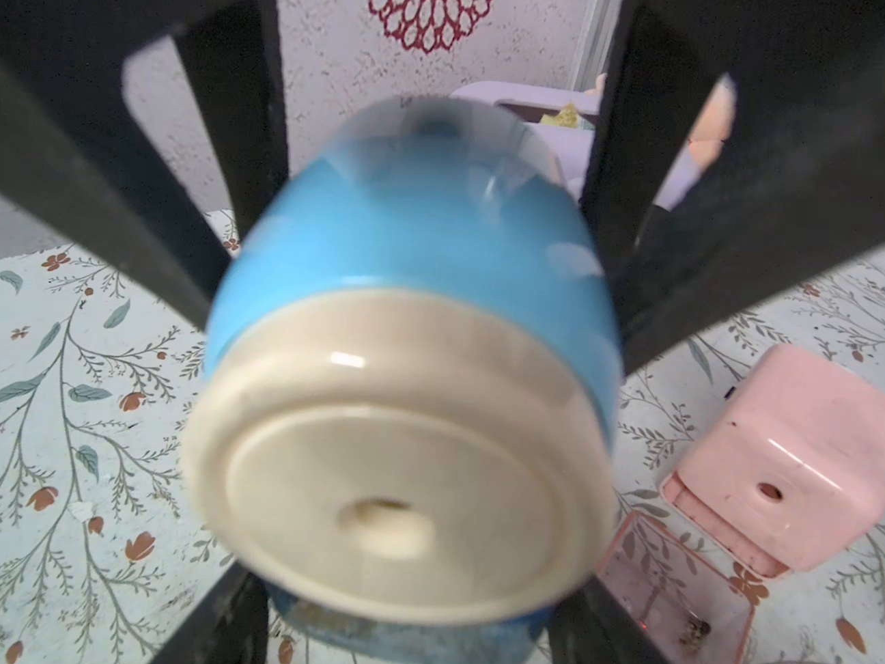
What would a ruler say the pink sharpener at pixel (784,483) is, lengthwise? about 90 millimeters
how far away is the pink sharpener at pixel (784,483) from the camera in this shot about 168 millimeters
